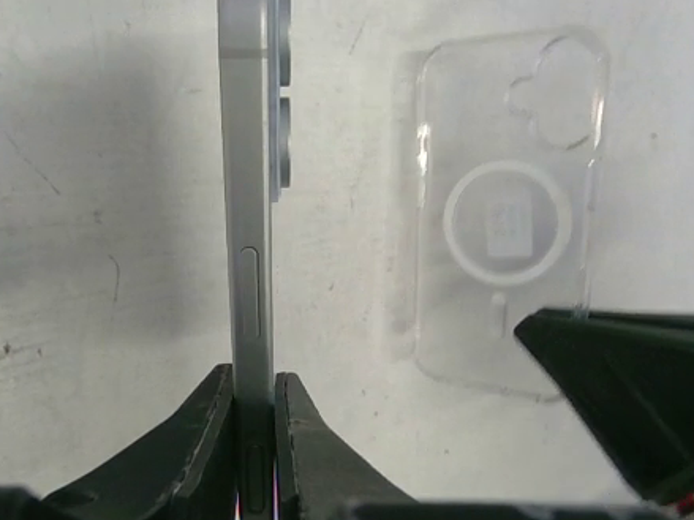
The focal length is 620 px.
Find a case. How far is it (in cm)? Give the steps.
Position in the image: (508, 105)
Endpoints: (490, 387), (515, 36)
Size in pixels = √((515 - 490)² + (387 - 36)²) = 352 px
Actual size ≈ 19.9 cm
Depth = focal length × actual size / size in pixels = 620 × 19.9 / 352 = 35.1 cm
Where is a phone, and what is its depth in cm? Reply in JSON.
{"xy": [255, 3], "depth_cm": 10.7}
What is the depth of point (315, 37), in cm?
25.4
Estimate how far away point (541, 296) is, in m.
0.388
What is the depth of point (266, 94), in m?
0.111
